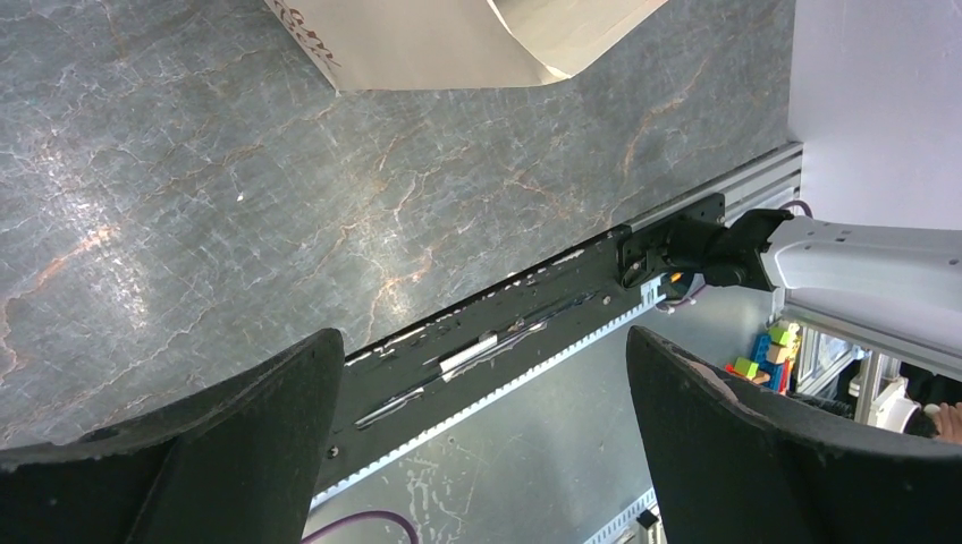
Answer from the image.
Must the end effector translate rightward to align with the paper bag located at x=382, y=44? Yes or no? no
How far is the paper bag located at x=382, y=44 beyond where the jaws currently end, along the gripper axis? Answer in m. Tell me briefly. 0.159 metres forward.
